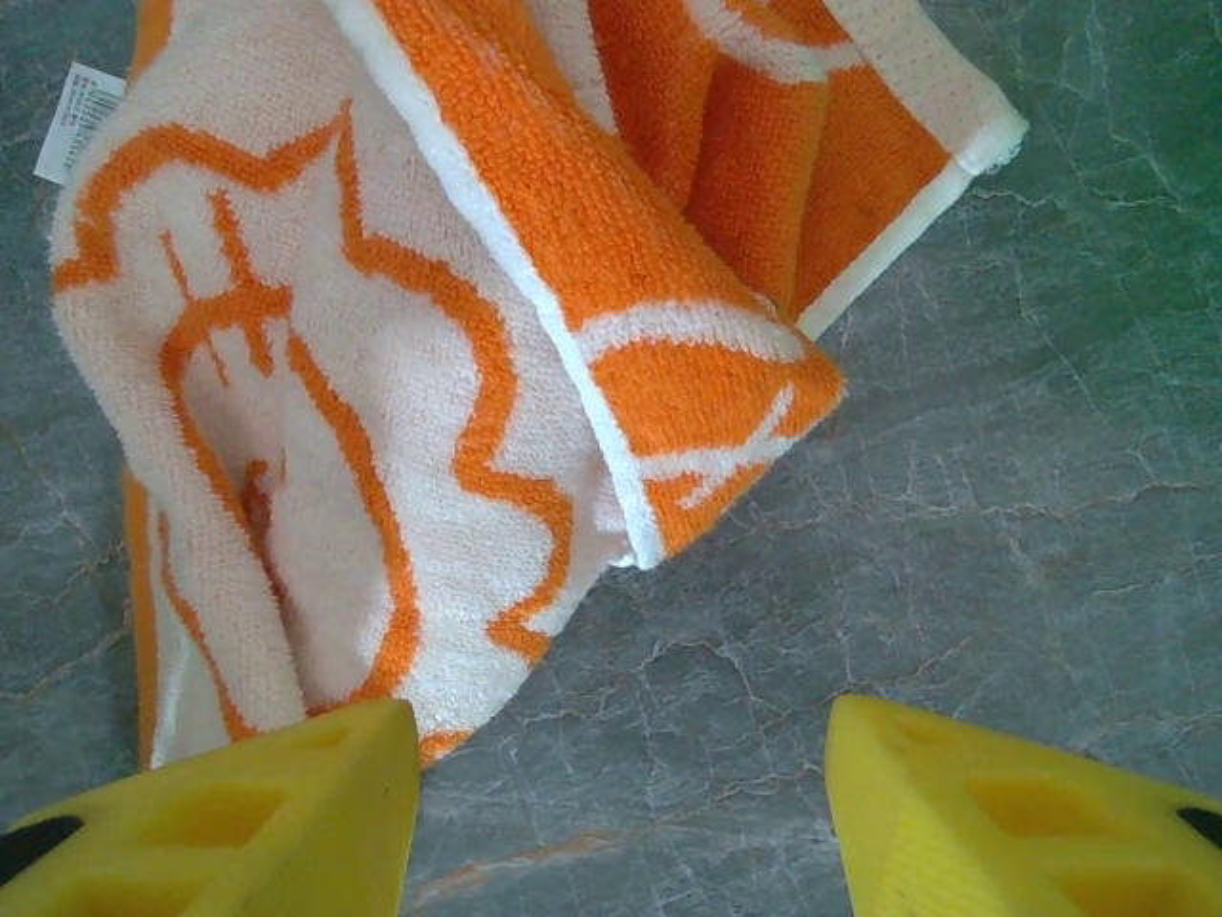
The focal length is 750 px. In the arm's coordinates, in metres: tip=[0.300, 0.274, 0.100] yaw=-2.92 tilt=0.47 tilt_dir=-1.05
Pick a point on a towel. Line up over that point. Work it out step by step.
Towel: pixel (447, 295)
Going straight down, the gripper lands at: (672, 599)
Gap right in the picture ≈ -0.033 m
Gap up in the picture ≈ 0.061 m
Picture right, in the arm's axes = (cos(yaw), sin(yaw)) = (cos(-2.92), sin(-2.92)) = (-0.976, -0.220)
Picture up, in the arm's axes = (-sin(yaw), cos(yaw)) = (0.220, -0.976)
Move = gap right * picture right + gap up * picture up = -0.033 * (-0.976, -0.220) + 0.061 * (0.220, -0.976) = (0.046, -0.052) m
New position = tip + move = (0.300, 0.274) + (0.046, -0.052) = (0.346, 0.222) m
Distance to move = sqrt(0.046^2 + (-0.052)^2) = 0.069 m
Lined up before the move (within 0.02 m)? 0.069 >= 0.02, so no
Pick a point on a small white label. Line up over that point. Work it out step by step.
Small white label: pixel (90, 94)
Going straight down, the gripper lands at: (672, 599)
Gap right in the picture ≈ -0.146 m
Gap up in the picture ≈ 0.125 m
Picture right, in the arm's axes = (cos(yaw), sin(yaw)) = (cos(-2.92), sin(-2.92)) = (-0.976, -0.220)
Picture up, in the arm's axes = (-sin(yaw), cos(yaw)) = (0.220, -0.976)
Move = gap right * picture right + gap up * picture up = -0.146 * (-0.976, -0.220) + 0.125 * (0.220, -0.976) = (0.170, -0.090) m
New position = tip + move = (0.300, 0.274) + (0.170, -0.090) = (0.470, 0.184) m
Distance to move = sqrt(0.170^2 + (-0.090)^2) = 0.192 m
Lined up before the move (within 0.02 m)? 0.192 >= 0.02, so no
